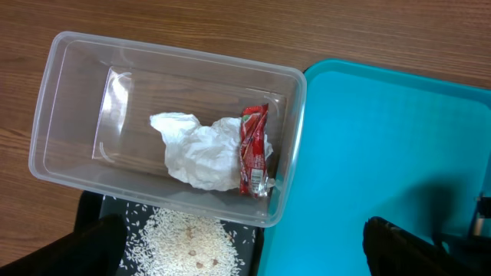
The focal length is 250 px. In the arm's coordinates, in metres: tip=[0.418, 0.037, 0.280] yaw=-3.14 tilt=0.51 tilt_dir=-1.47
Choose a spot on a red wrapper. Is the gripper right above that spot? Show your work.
Red wrapper: at (255, 114)
Where the gripper would land: (255, 171)
Error right in the image ≈ -0.001 m
Error up in the image ≈ 0.080 m
Image right, in the arm's axes = (cos(yaw), sin(yaw)) = (cos(-3.14), sin(-3.14)) = (-1.000, -0.002)
Image up, in the arm's axes = (-sin(yaw), cos(yaw)) = (0.002, -1.000)
Move = error right * image right + error up * image up = -0.001 * (-1.000, -0.002) + 0.080 * (0.002, -1.000) = (0.001, -0.080) m
Target = tip + move = (0.418, 0.037) + (0.001, -0.080) = (0.419, -0.043) m
Distance to move = sqrt(0.001^2 + (-0.080)^2) = 0.080 m
Lined up (within 0.02 m)? 0.080 >= 0.02, so no
